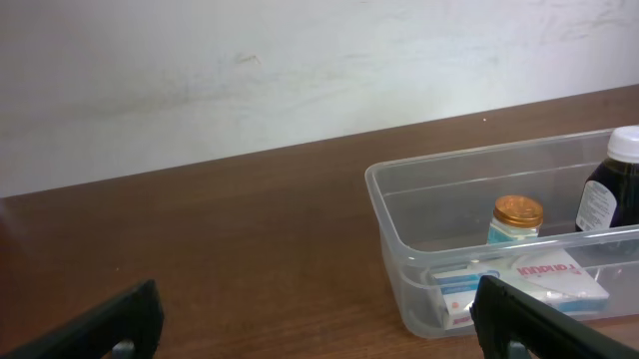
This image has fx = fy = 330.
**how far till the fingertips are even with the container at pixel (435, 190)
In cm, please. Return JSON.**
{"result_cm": 21.7}

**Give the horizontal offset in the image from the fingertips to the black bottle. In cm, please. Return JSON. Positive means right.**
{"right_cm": 25.7}

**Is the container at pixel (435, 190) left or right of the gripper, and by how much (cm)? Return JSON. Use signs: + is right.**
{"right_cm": 11.6}

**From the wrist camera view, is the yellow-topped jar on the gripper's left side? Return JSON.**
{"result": false}

